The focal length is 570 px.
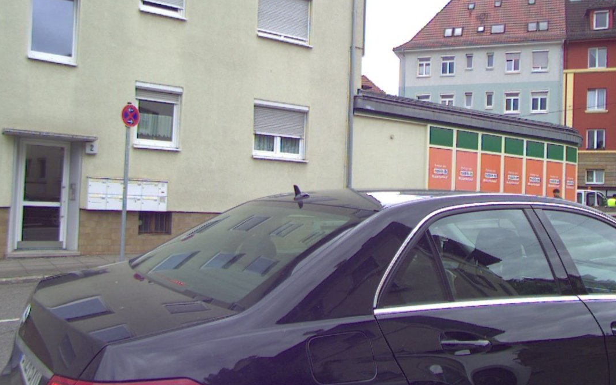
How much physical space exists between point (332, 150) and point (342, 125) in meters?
0.76

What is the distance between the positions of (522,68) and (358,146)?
38.9 m

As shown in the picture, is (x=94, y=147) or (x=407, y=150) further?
(x=407, y=150)

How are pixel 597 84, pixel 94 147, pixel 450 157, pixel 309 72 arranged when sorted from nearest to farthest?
1. pixel 94 147
2. pixel 309 72
3. pixel 450 157
4. pixel 597 84

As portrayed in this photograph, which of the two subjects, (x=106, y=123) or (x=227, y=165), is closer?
(x=106, y=123)

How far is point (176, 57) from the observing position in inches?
509

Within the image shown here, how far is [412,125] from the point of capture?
56.2 feet

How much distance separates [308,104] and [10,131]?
7111mm

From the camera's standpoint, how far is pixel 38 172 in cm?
1573

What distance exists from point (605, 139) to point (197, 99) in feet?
143

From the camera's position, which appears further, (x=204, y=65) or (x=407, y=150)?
(x=407, y=150)

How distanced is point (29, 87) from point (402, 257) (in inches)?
397

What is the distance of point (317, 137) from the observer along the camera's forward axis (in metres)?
15.2

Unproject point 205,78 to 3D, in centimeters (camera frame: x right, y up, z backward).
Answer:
(-241, 258, -1334)

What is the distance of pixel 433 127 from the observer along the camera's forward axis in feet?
57.5

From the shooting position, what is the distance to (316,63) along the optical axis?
1513 centimetres

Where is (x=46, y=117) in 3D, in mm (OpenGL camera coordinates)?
(-5293, 1465, -11430)

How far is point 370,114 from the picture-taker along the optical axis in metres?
16.2

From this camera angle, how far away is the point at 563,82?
48.5 metres

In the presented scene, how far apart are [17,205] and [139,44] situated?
4.15m

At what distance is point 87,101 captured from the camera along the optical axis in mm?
11849

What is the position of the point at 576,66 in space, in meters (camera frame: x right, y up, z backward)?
(22.62, 10.22, -48.13)

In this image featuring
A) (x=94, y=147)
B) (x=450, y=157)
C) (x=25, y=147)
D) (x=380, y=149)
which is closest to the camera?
(x=94, y=147)
